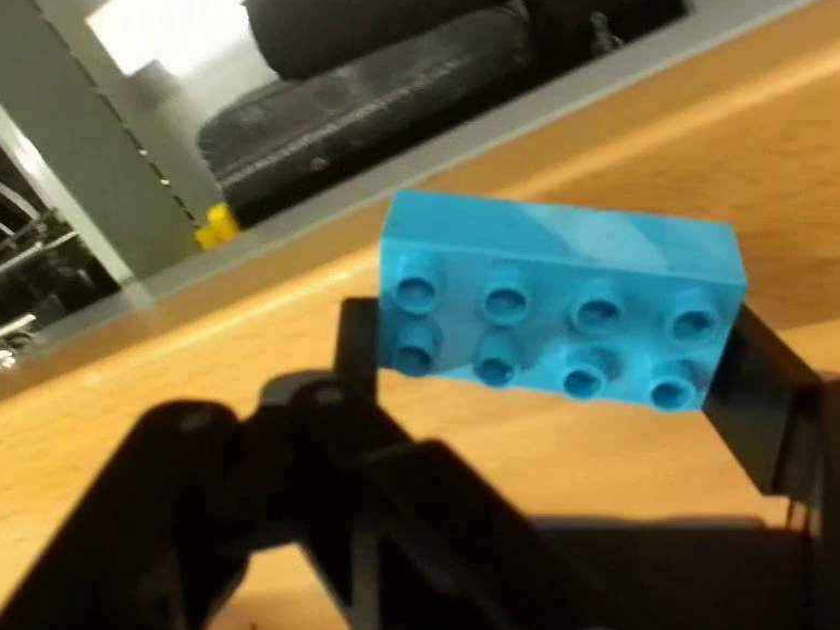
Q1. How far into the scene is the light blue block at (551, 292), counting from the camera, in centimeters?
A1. 14.1 cm.

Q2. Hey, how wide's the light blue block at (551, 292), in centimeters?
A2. 3.5 cm.

